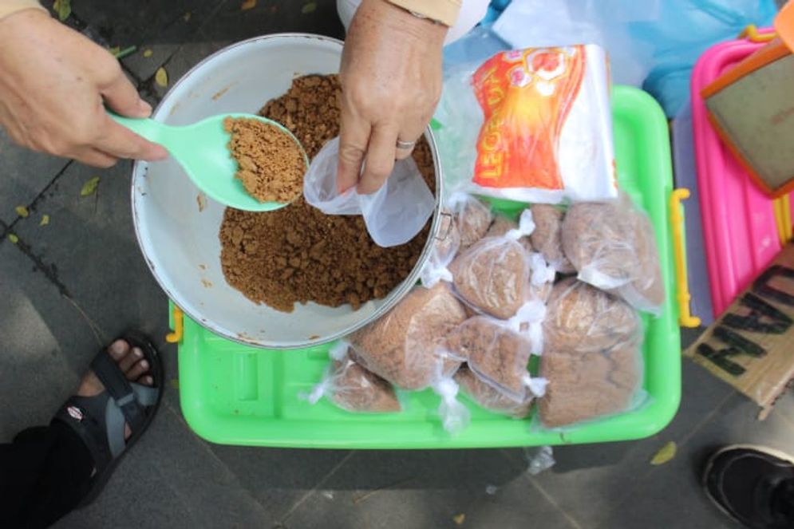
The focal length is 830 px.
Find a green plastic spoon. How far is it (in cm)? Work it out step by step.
Position in the image: (207, 156)
Edges: (109, 112), (288, 204)
Span in the image = √((288 - 109)² + (204 - 112)²) = 201 px
Real span ≈ 19.3 cm
Depth = focal length × real span / span in the image = 830 × 19.3 / 201 = 79.7 cm
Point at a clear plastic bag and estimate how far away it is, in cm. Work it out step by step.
Position in the image: (588, 354)
Edges: (586, 420), (591, 287)
Span in the image = √((591 - 586)² + (420 - 287)²) = 133 px
Real span ≈ 13.7 cm
Depth = focal length × real span / span in the image = 830 × 13.7 / 133 = 85.5 cm
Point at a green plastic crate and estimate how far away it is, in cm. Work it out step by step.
Position in the image: (278, 377)
Edges: (207, 437), (669, 262)
Span in the image = √((669 - 207)² + (437 - 262)²) = 494 px
Real span ≈ 55.4 cm
Depth = focal length × real span / span in the image = 830 × 55.4 / 494 = 93.1 cm
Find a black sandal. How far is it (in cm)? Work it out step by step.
Position in the image: (113, 411)
Edges: (80, 505), (144, 336)
Span in the image = √((144 - 80)² + (505 - 336)²) = 181 px
Real span ≈ 25.0 cm
Depth = focal length × real span / span in the image = 830 × 25.0 / 181 = 114.6 cm
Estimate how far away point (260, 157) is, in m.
0.818
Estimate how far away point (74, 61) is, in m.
0.646
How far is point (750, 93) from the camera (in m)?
0.873
